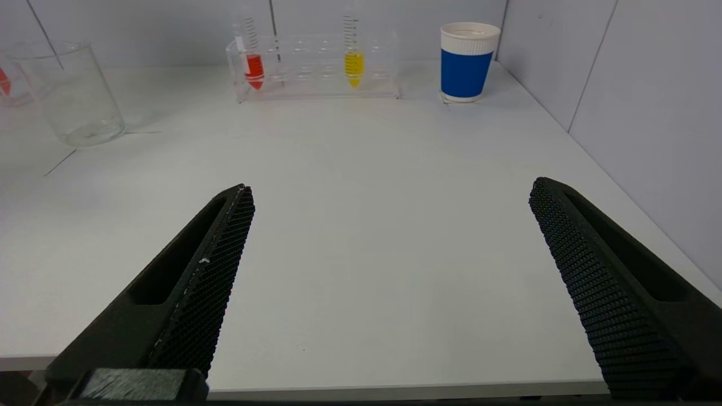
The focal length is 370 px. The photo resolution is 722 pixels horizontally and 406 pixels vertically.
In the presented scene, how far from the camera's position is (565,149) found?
1.368 feet

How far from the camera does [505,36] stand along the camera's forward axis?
635 millimetres

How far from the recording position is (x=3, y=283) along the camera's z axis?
274mm

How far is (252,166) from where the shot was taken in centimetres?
39.8

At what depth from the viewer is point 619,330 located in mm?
80

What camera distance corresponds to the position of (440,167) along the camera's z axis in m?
0.391

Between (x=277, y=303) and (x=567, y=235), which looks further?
(x=277, y=303)

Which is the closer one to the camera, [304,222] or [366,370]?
[366,370]

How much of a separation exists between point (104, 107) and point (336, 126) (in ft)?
0.906

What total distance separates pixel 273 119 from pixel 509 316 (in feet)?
1.233

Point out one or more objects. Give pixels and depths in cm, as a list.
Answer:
- counter (361, 185): 36.5 cm

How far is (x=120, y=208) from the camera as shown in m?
0.343

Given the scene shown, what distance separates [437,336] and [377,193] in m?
0.157

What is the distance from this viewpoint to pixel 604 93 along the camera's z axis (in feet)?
1.250

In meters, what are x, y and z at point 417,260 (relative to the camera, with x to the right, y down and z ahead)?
(0.042, 0.041, 0.287)

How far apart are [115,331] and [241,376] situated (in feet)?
0.546

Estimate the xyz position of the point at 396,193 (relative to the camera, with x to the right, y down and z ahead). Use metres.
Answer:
(0.031, -0.014, 0.354)

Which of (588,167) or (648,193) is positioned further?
(588,167)
